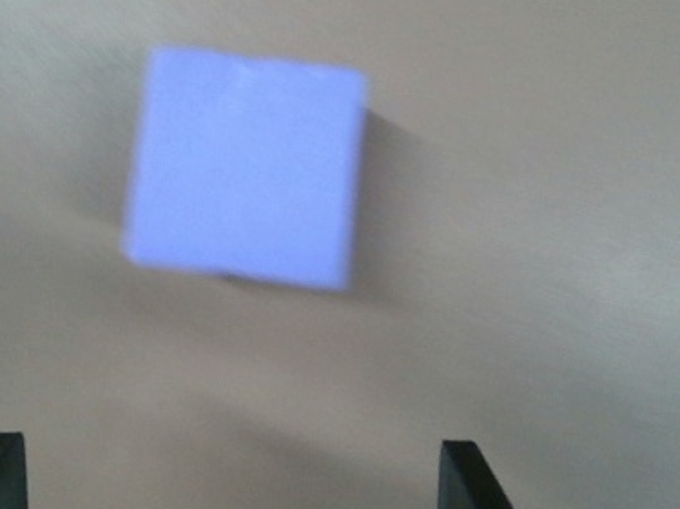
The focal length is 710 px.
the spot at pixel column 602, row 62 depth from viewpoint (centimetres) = 25.2
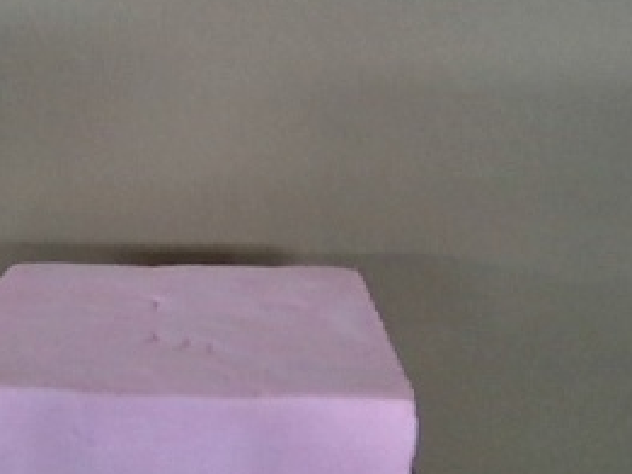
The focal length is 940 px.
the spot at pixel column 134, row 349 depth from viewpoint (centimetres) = 12.6
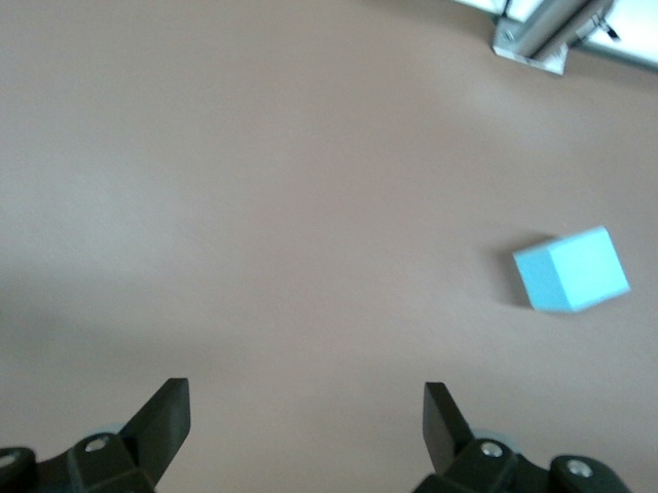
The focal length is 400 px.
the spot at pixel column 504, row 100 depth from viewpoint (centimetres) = 42.5
